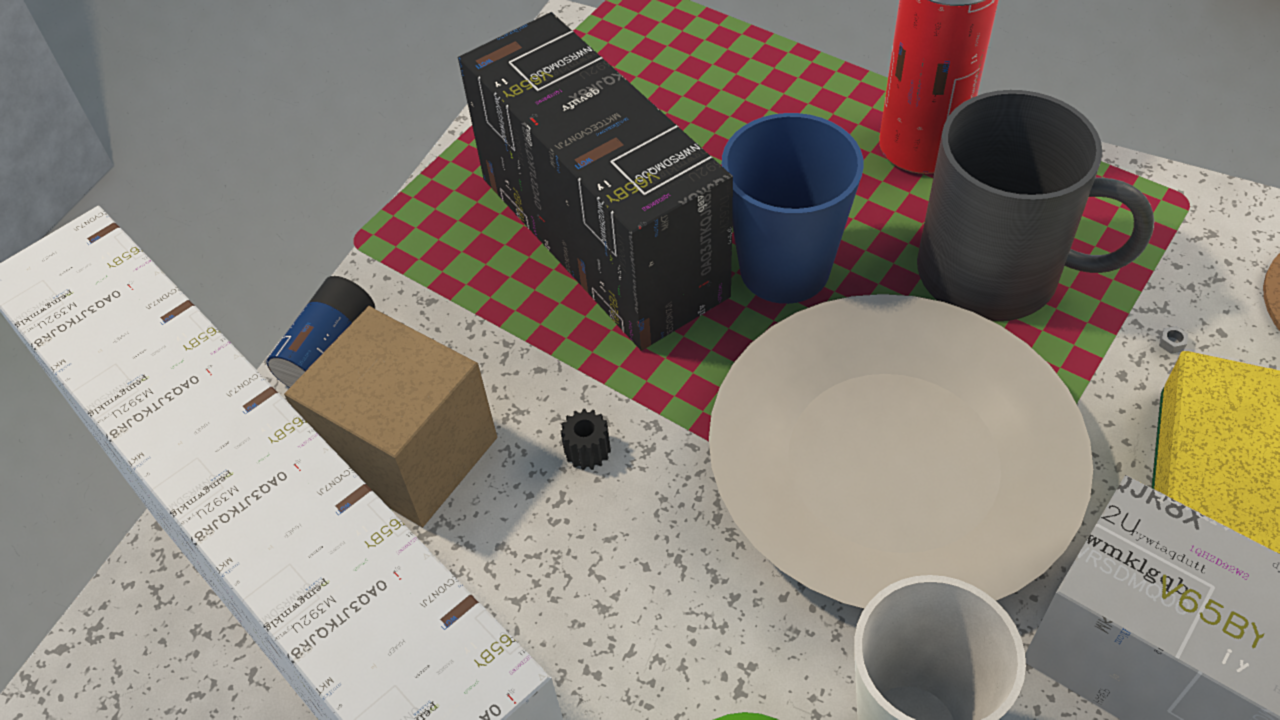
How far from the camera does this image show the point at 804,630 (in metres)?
0.589

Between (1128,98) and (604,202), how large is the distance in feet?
5.844

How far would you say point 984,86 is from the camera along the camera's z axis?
2.172 meters

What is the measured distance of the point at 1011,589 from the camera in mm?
572

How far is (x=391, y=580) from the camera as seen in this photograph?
397mm

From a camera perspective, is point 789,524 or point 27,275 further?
point 789,524

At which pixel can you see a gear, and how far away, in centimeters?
[585,439], 63.3 centimeters

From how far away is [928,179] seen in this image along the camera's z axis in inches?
29.90

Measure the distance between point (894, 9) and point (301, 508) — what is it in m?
2.106

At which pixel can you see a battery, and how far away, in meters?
(318, 327), 0.672 meters

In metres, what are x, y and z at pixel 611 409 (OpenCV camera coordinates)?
(-0.015, 0.027, 0.670)

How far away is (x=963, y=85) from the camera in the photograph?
0.703 meters

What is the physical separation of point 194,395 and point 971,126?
1.422 feet

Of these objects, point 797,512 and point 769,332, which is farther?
point 769,332

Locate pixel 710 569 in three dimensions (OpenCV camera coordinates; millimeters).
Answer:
(35, 104, 610)

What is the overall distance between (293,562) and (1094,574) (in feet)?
1.073

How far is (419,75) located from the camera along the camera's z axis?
2263 mm

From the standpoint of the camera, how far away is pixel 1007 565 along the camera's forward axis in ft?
1.920

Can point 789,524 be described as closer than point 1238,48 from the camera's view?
Yes
